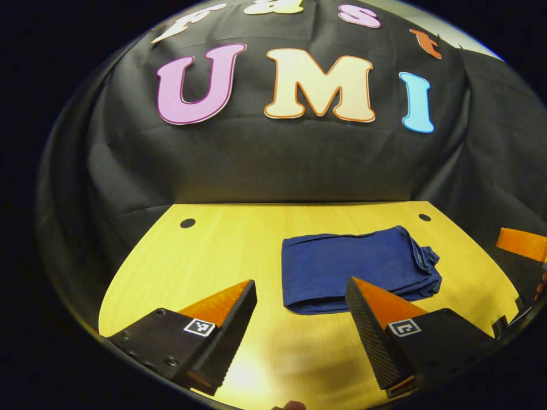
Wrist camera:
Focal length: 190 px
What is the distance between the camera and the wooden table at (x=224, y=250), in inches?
It's 17.4 inches away.
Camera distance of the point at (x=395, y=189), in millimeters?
Close to 572 millimeters.
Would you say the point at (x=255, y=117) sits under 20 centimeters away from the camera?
no
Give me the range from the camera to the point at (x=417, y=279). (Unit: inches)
The point at (x=417, y=279) sits about 9.6 inches away.
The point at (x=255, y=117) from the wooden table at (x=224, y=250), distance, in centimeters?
I get 42.0 centimeters.
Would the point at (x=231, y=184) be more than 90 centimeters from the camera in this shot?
no
